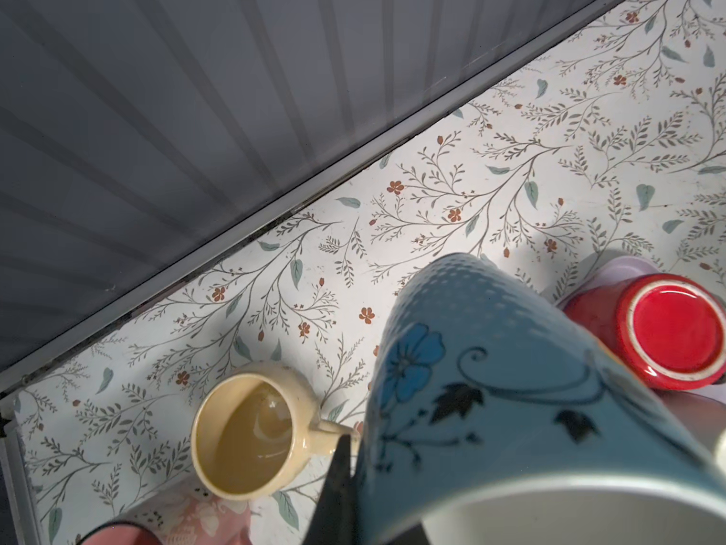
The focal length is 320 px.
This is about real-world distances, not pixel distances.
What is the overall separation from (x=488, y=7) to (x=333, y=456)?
1.425 feet

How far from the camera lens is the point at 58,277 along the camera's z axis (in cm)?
33.1

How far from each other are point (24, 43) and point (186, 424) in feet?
1.04

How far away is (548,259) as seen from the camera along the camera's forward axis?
0.35 metres

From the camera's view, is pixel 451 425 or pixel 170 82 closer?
pixel 451 425

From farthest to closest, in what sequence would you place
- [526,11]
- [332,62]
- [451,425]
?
1. [526,11]
2. [332,62]
3. [451,425]

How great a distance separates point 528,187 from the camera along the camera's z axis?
367 mm

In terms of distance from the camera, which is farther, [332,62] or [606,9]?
[606,9]

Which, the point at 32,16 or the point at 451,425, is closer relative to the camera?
the point at 451,425

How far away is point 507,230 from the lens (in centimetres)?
35.8

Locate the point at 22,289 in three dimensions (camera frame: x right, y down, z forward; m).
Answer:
(-0.337, 0.015, 0.319)

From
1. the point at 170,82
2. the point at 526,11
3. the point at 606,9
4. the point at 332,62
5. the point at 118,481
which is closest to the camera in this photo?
the point at 170,82

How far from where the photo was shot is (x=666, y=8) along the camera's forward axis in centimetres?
40.3

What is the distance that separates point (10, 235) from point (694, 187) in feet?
2.17

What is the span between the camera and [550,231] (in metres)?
0.35

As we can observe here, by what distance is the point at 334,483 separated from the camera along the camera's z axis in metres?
0.07

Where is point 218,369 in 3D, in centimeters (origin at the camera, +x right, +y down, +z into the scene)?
(-15.8, 9.9, 35.4)

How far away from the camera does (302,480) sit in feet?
1.05

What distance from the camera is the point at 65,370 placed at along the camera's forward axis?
0.37 m

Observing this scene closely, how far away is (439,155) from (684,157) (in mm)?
269

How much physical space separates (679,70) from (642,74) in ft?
0.13

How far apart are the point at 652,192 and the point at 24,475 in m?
0.75

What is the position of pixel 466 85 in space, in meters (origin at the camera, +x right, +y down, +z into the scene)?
(0.137, -0.233, 0.424)
